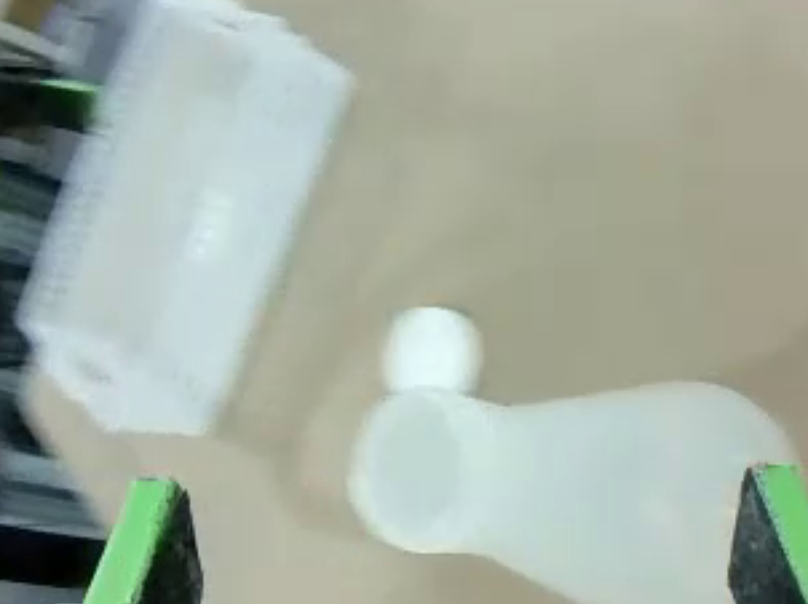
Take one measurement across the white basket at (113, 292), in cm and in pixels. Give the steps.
Physical size ~ 29.2 cm
Edges: (94, 417), (259, 17)
Size in the image = sqrt((259 - 94)**2 + (417 - 17)**2) = 433 px
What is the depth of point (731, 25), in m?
0.44
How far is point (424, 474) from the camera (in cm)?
26.9
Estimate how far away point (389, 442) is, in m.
0.28
